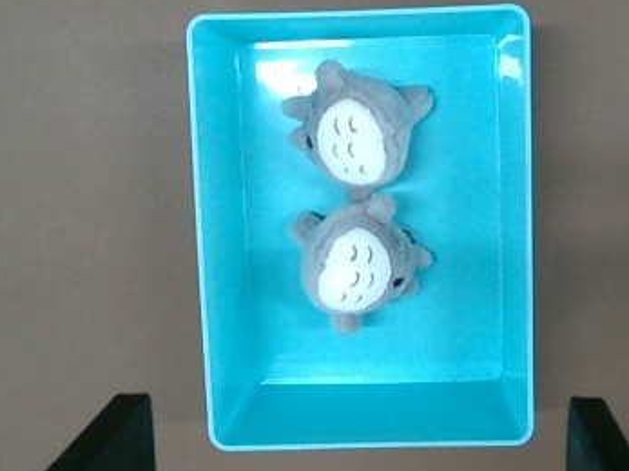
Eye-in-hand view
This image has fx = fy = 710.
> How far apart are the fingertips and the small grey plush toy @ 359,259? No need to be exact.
37 centimeters
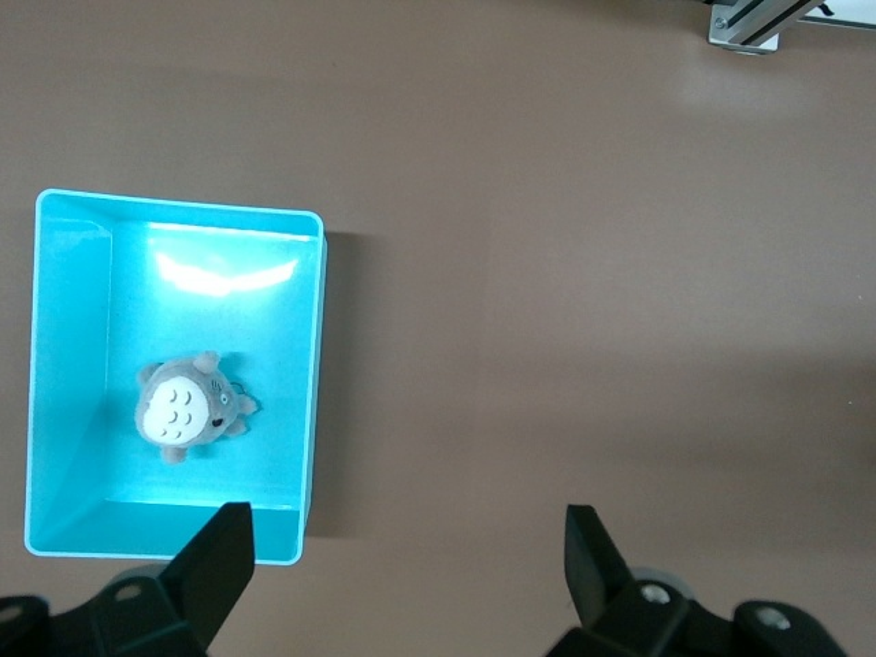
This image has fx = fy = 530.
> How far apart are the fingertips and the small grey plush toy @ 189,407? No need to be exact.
40 centimeters
